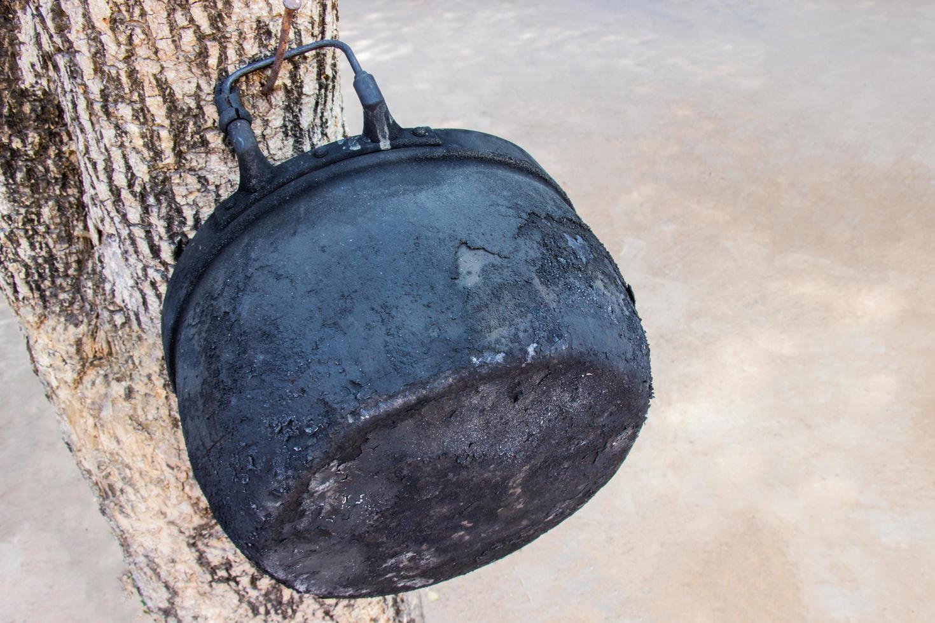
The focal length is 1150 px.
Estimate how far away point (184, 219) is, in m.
0.732
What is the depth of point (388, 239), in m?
0.586
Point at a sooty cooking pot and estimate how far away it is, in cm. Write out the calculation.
Location: (398, 354)
Edge pixels: (249, 67), (503, 552)
Size in the image = sqrt((503 - 249)^2 + (552 - 67)^2) = 547 px
Physical size ≈ 28.6 cm
Depth = focal length * physical size / size in the image = 1150 * 28.6 / 547 = 60.1 cm
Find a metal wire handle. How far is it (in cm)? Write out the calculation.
Location: (242, 117)
Edge pixels: (222, 129), (381, 93)
Size in the image = sqrt((381 - 222)^2 + (129 - 93)^2) = 163 px
Physical size ≈ 8.9 cm
Depth = focal length * physical size / size in the image = 1150 * 8.9 / 163 = 62.8 cm
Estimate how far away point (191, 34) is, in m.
0.667
